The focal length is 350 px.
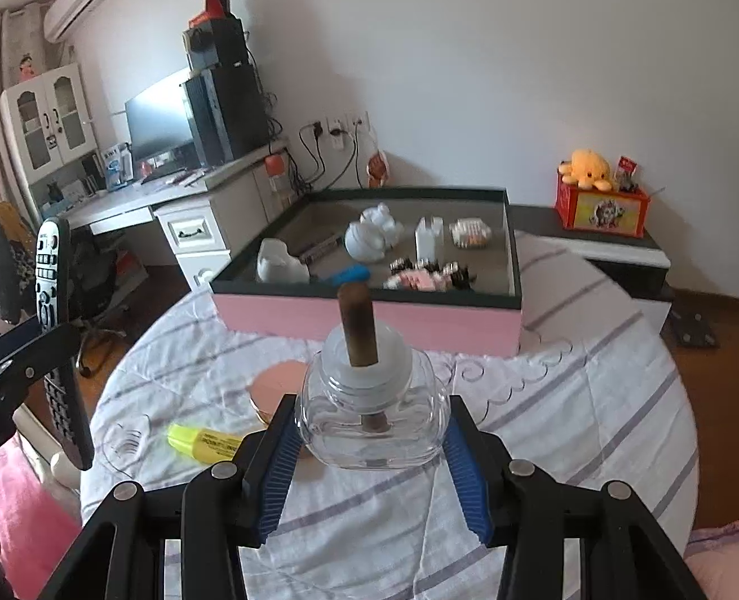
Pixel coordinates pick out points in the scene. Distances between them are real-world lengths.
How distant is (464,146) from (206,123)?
3.119ft

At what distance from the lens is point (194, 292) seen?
414 millimetres

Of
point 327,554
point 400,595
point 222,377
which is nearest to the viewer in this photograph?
point 400,595

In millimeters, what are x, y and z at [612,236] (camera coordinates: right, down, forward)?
(841, -230, 980)

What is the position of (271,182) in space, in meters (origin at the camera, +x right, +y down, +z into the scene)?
(-0.350, -0.427, 1.172)

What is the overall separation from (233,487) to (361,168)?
140.5 centimetres

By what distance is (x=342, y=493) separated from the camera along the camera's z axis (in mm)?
189

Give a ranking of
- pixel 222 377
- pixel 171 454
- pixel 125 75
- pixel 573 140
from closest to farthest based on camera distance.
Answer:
pixel 171 454, pixel 222 377, pixel 573 140, pixel 125 75

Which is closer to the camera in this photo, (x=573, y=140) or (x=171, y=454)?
(x=171, y=454)

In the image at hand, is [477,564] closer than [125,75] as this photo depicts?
Yes

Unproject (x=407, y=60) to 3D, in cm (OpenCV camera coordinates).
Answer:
(13.6, -87.8, 104.4)

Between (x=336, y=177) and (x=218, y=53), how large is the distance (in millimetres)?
718

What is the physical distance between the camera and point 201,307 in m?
0.378

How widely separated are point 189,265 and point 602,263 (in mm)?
1445

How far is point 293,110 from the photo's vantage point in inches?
49.87

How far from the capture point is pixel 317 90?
1.193 m

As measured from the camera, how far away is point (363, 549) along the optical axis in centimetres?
15.7

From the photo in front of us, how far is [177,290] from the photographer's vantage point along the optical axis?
74.81 inches

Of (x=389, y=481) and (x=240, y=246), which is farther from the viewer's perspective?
(x=240, y=246)

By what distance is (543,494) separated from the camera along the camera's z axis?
61 mm

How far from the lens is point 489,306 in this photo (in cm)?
23.8

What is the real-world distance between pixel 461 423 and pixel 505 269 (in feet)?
0.939

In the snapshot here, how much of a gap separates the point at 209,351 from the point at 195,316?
2.99 inches
